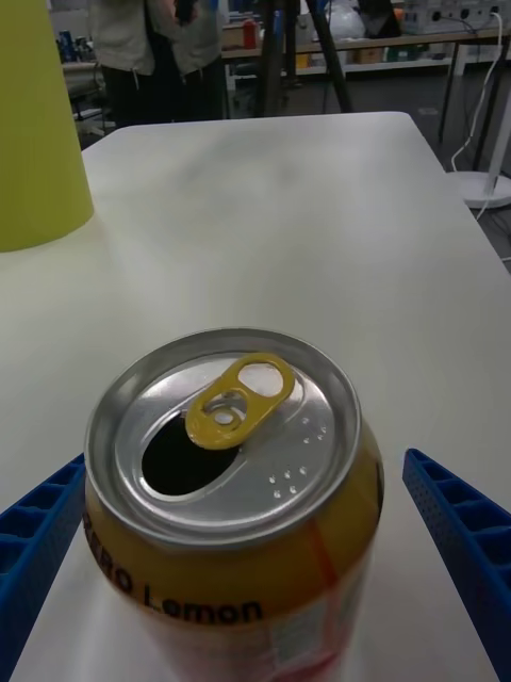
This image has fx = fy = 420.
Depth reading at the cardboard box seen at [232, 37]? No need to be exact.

2.12 metres

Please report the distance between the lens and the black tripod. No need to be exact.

1.18 metres

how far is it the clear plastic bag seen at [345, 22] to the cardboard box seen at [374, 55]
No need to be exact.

2.84 metres

